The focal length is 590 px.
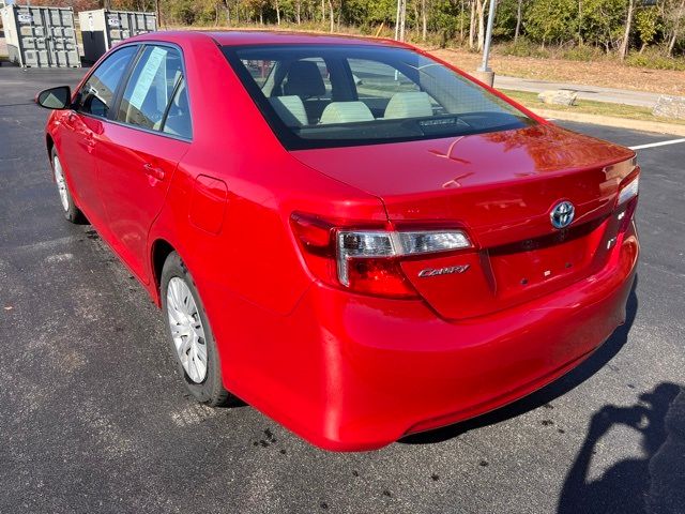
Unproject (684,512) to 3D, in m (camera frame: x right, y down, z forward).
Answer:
(1.27, 0.95, 2.19)

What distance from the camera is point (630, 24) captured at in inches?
1577

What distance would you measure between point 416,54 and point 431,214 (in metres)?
2.00

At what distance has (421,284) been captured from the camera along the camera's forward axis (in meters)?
1.84

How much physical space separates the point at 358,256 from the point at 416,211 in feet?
0.74

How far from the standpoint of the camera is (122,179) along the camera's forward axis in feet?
10.4

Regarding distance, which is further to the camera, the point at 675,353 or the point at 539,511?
the point at 675,353

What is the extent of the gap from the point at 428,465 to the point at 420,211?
1169 mm

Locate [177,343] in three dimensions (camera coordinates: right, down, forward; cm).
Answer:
(-80, 42, 286)

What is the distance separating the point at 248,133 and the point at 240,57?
2.00 ft

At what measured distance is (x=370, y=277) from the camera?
1.80m

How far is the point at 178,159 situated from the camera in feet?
8.24

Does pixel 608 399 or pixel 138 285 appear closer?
pixel 608 399

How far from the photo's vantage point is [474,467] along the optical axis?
2.40m

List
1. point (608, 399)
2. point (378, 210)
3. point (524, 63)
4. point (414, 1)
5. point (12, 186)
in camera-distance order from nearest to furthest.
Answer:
1. point (378, 210)
2. point (608, 399)
3. point (12, 186)
4. point (524, 63)
5. point (414, 1)

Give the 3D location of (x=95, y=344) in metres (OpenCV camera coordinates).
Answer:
(-1.39, 0.49, 3.32)

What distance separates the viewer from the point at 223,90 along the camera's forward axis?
96.7 inches

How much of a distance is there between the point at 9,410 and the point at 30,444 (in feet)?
1.06

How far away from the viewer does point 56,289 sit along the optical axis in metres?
4.00

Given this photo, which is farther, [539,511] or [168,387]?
[168,387]

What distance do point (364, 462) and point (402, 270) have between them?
1.02 metres

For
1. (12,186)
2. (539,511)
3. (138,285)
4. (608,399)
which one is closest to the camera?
(539,511)

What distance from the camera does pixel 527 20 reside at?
48531mm
